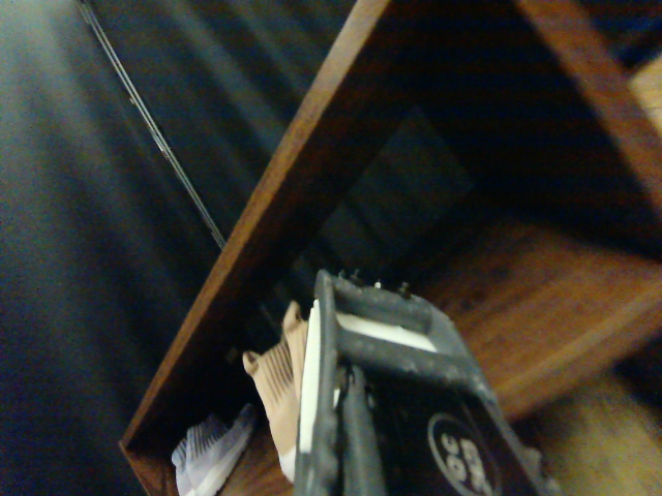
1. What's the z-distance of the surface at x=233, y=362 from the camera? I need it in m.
0.406 metres
